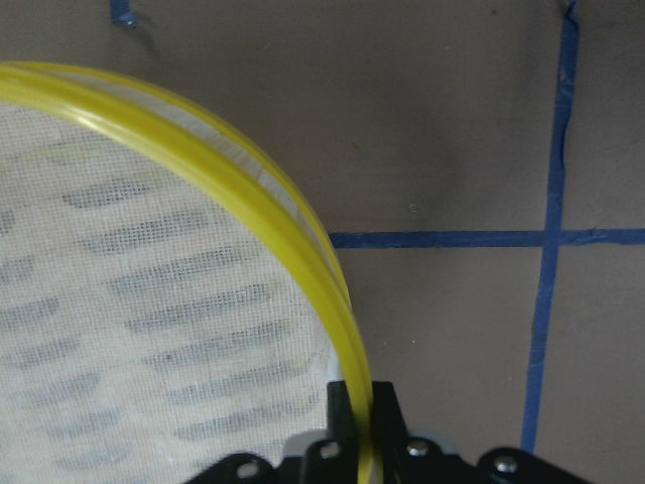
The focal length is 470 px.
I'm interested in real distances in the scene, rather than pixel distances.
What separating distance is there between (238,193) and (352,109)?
0.167 metres

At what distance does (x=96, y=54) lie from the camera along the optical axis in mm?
247

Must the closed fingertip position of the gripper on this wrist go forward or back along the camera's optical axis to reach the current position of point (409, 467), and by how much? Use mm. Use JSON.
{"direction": "back", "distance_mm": 53}

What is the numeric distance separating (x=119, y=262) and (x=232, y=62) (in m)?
0.144

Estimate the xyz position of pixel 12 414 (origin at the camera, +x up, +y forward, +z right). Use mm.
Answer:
(-64, 169, -115)

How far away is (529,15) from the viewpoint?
24.9cm

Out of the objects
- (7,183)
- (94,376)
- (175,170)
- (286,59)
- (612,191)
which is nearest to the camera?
(175,170)

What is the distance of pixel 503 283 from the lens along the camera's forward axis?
28.6cm

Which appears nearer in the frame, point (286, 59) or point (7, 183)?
point (7, 183)

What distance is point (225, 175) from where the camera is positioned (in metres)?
0.106

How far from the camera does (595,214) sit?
0.277 m

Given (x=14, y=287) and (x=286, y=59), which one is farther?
(x=286, y=59)

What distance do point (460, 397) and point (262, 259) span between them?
213mm

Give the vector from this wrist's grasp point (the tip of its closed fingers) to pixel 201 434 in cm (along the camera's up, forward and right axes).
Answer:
(-1.2, 1.2, -5.8)

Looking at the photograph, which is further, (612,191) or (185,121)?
(612,191)

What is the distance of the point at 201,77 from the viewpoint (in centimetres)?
25.2

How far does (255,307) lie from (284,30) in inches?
6.42

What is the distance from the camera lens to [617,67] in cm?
25.7

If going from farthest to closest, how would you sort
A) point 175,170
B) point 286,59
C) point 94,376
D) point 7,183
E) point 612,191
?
point 612,191
point 286,59
point 94,376
point 7,183
point 175,170

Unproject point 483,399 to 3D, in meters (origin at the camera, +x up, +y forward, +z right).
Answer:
(-0.106, 0.305, 0.101)

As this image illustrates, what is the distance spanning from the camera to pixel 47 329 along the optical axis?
16.0 centimetres

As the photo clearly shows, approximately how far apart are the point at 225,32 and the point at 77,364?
17.8cm

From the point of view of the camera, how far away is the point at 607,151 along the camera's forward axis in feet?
0.879

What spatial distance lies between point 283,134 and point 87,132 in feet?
0.449

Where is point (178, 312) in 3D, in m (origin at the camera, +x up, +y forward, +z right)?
(-0.025, 0.157, -0.050)

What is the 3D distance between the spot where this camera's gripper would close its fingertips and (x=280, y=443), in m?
0.036

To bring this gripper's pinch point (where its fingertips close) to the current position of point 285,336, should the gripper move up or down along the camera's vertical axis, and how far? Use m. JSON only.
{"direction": "up", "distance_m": 0.027}
